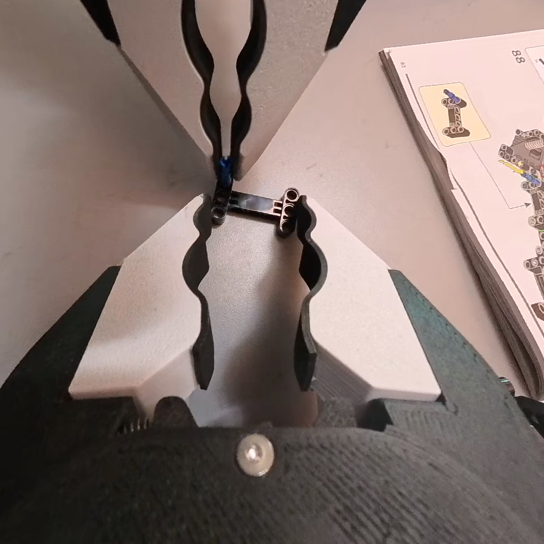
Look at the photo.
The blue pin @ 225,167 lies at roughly 5.1 inches from the camera.
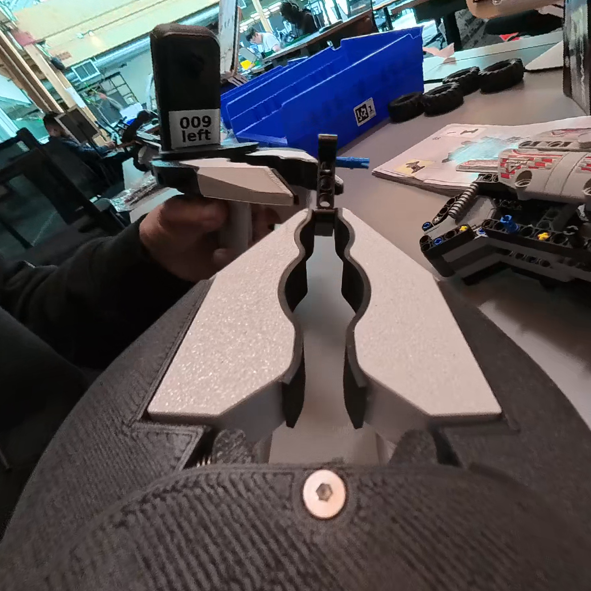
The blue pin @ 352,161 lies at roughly 6.2 inches from the camera.
